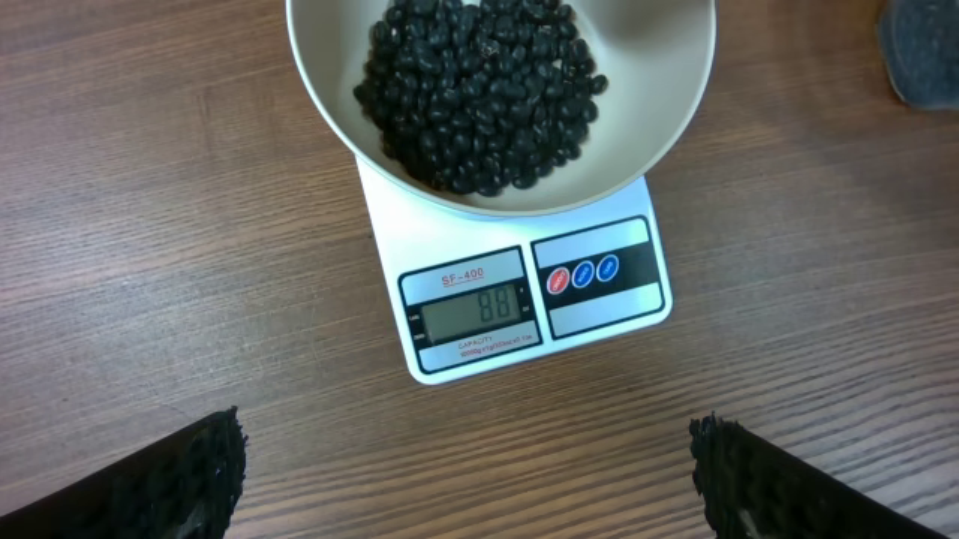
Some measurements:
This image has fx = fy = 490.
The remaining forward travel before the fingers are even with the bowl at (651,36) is 182 mm.
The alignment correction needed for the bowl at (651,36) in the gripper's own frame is 80 mm to the right and 71 mm up.
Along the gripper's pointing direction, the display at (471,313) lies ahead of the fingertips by 153 mm.
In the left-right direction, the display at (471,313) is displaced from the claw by 5 mm to the left.
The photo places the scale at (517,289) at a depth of 263 mm.
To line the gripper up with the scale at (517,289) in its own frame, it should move 20 mm to the right and 53 mm down.
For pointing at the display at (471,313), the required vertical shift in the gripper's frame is down.
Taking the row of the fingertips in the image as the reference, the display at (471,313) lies above it.
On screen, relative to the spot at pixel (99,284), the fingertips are lower.
